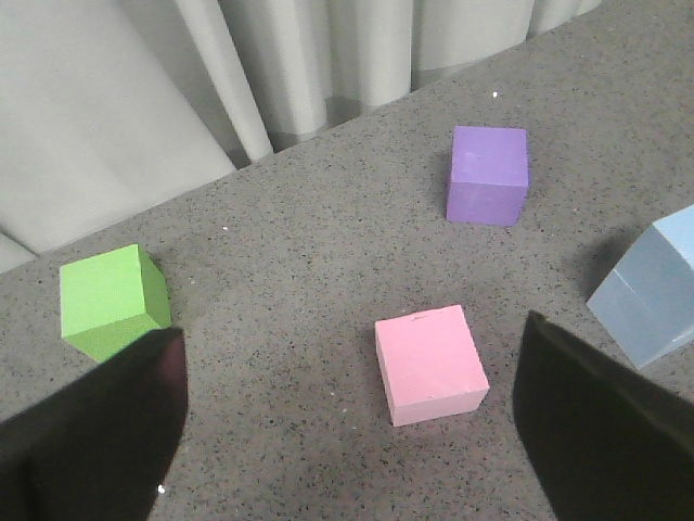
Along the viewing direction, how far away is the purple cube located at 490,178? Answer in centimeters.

42.2

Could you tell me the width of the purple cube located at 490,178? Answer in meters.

0.060

